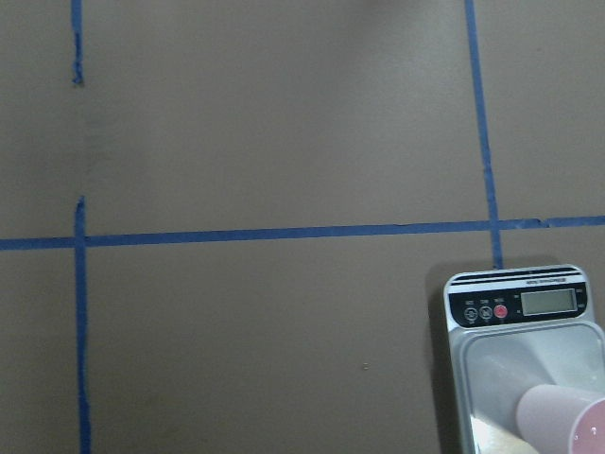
Order the spot at 586,104 and the spot at 165,401 by distance to the camera: which is closest? spot at 165,401
Checking: how far is the spot at 204,311 from my camera right now (cm)? Number only. 41
Work out how far the spot at 146,322 is from the camera's viewpoint. In cm, please. Number only. 40
